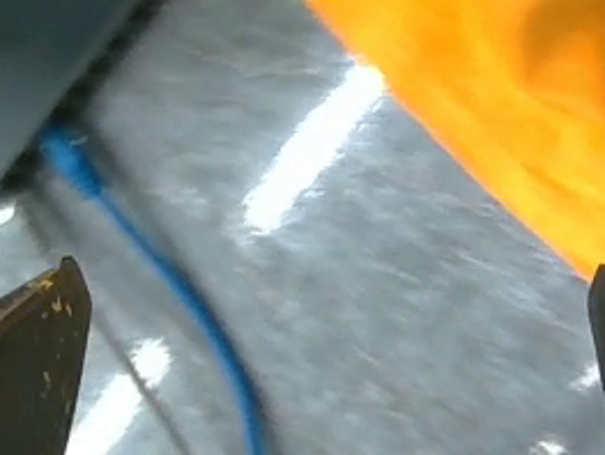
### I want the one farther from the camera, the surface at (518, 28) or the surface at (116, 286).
surface at (116, 286)

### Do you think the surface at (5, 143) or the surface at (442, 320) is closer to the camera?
surface at (442, 320)

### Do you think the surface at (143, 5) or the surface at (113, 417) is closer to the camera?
surface at (143, 5)

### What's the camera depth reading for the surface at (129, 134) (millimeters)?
386

